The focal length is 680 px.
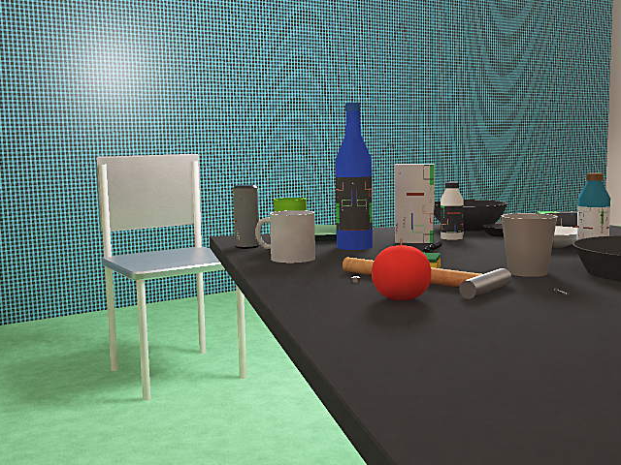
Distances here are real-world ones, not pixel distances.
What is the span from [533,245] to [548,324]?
288mm

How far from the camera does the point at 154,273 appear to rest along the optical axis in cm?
235.0

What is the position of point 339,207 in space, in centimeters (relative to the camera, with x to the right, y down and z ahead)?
(5.9, -5.1, 141.2)

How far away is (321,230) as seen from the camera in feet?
5.433

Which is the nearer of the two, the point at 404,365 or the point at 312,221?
the point at 404,365

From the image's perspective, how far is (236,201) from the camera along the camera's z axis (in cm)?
144.1

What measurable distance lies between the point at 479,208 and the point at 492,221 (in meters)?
0.062

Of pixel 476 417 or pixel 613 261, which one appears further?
pixel 613 261

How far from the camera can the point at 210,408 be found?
230.7 cm

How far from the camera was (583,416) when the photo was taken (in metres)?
0.550

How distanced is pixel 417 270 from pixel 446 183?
0.642 metres

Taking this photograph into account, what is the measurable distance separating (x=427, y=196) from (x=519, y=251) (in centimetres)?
38.8

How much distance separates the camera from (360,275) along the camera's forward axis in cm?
113.8

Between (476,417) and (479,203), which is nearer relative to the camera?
(476,417)

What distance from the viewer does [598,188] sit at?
1.277 metres

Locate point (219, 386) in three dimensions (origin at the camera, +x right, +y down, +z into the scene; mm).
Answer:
(-336, 569, 2517)

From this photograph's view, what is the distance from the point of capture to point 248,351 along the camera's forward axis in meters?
2.932
